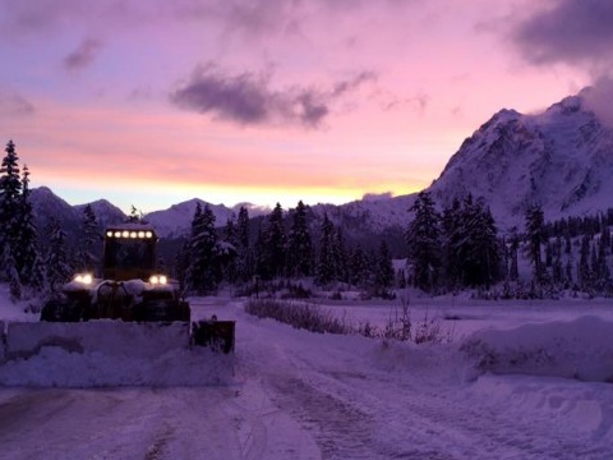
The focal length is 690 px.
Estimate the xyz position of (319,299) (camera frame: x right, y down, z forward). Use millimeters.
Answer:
(1080, 5550, 55172)

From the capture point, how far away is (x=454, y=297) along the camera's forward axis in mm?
49534

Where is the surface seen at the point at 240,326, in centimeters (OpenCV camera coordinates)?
(-237, 348, 2511)

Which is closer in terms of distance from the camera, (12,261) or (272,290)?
(12,261)

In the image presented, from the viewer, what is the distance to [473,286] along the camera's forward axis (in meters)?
69.7

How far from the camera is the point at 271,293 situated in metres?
71.4

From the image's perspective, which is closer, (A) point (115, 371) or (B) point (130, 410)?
(B) point (130, 410)

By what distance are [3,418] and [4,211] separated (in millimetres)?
53690

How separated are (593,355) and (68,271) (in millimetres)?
70931

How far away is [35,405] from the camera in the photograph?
9298 millimetres

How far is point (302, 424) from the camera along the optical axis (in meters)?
8.19

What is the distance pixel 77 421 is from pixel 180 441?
1688 mm

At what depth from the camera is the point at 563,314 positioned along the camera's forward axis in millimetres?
28344

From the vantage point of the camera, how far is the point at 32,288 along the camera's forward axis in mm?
56187

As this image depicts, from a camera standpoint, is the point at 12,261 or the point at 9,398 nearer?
the point at 9,398

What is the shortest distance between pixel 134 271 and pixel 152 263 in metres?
0.50

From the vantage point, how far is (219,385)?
1129 cm

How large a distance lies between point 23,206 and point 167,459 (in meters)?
56.2

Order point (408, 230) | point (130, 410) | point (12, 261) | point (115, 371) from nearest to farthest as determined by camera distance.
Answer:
point (130, 410) → point (115, 371) → point (12, 261) → point (408, 230)

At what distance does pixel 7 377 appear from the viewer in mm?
11150

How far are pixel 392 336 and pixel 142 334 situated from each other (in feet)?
23.1

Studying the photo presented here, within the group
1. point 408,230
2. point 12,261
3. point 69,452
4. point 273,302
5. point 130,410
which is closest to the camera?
point 69,452

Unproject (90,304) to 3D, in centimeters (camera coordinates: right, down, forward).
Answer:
(-450, 156, 1458)
